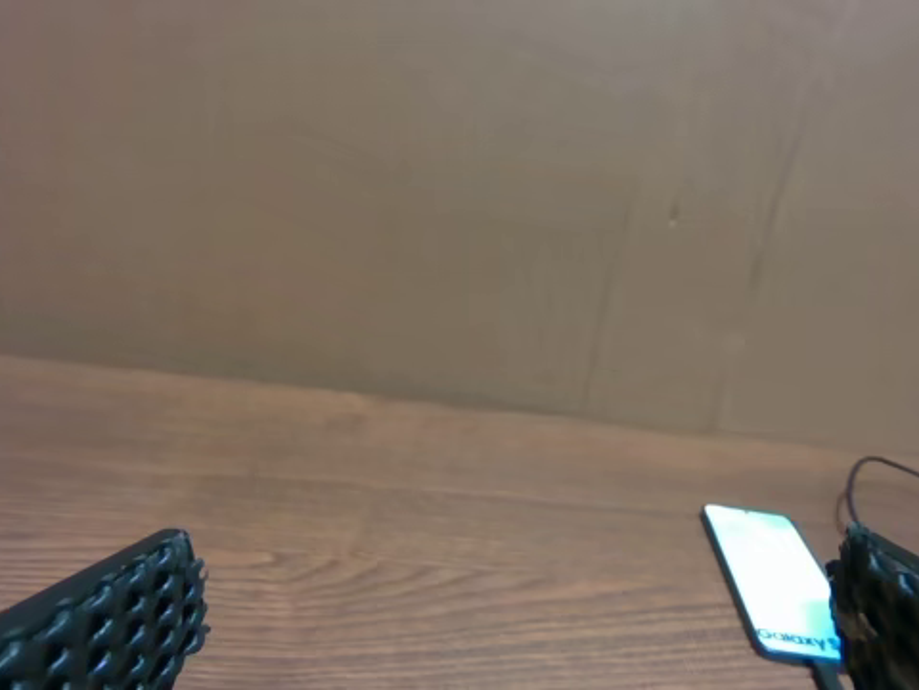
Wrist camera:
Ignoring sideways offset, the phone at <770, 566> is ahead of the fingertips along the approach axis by 27 cm.
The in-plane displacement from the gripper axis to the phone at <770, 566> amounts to 20 cm to the right and 27 cm down.
